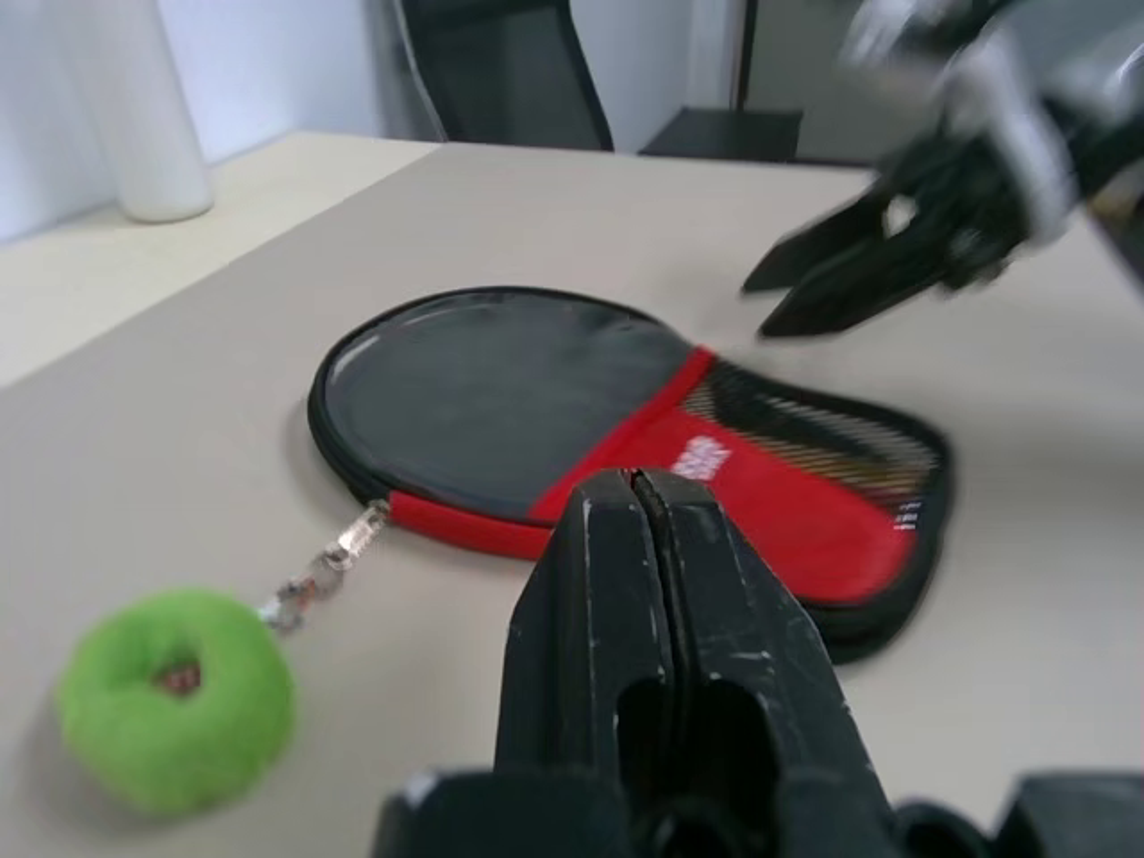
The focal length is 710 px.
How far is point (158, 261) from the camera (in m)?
0.51
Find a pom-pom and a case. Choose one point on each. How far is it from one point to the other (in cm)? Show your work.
Pom-pom: at (174, 703), depth: about 18.2 cm
Case: at (538, 395), depth: about 32.1 cm
Gap across the image: about 12.5 cm
Depth gap = 32.1 - 18.2 = 13.9 cm
Straight-line distance = sqrt(gap across the image^2 + depth gap^2) = sqrt(12.5^2 + 13.9^2) = 18.7 cm
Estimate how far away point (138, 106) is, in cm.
54.8
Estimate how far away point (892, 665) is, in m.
0.22
